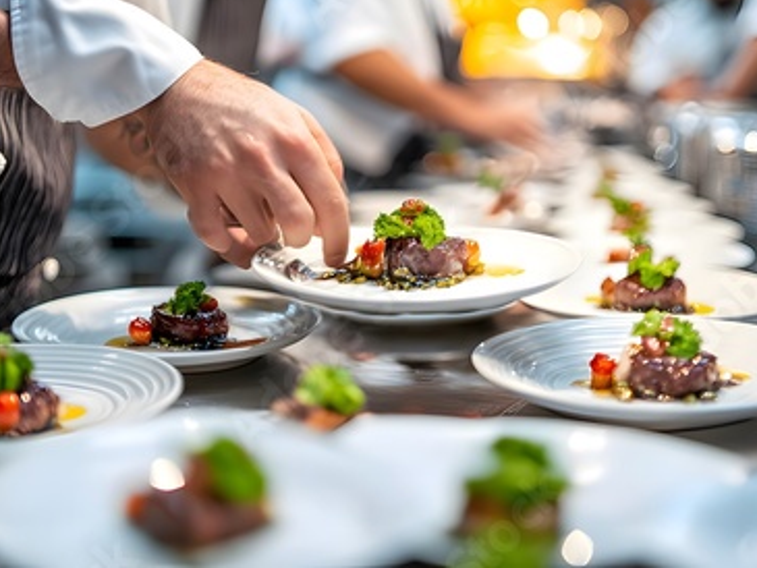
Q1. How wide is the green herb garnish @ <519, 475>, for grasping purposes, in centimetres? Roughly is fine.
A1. 5cm.

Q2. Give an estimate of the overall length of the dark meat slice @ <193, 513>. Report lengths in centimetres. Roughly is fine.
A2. 7cm.

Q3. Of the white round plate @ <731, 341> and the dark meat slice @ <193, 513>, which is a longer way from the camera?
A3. The white round plate.

